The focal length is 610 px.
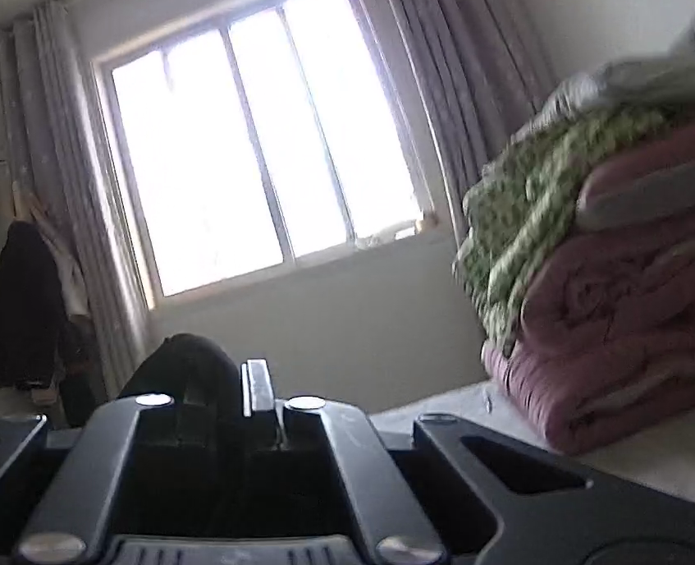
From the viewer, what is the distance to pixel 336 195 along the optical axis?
2.799m

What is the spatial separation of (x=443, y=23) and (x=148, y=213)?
1.667 m

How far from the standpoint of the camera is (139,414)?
0.094m

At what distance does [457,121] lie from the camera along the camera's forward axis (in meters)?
2.456

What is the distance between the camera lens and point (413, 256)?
102.05 inches

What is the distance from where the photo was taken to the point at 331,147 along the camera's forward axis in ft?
9.195

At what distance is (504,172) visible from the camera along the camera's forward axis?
124.5 centimetres

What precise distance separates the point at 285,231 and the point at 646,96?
6.808 feet

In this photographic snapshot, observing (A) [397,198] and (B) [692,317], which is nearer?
(B) [692,317]

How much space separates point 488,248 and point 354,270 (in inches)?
56.31

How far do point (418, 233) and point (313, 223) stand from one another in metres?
0.506

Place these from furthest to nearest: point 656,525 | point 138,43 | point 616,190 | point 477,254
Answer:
point 138,43 → point 477,254 → point 616,190 → point 656,525

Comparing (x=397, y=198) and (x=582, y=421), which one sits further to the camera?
(x=397, y=198)

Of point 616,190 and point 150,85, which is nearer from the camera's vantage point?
point 616,190

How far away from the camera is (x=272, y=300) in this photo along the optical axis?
2.695 meters

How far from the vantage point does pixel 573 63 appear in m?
2.215

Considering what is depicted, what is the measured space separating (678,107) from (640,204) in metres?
0.194

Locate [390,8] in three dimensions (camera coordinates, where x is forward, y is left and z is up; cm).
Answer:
(261.9, -23.2, 123.5)

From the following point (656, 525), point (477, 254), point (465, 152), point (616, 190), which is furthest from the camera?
point (465, 152)

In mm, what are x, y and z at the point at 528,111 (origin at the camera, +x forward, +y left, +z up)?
(2459, -788, 697)

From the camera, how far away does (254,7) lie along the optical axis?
110.32 inches

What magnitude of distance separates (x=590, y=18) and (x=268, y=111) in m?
1.571

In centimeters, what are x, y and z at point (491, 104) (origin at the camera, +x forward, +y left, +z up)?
(245.3, -62.3, 72.1)
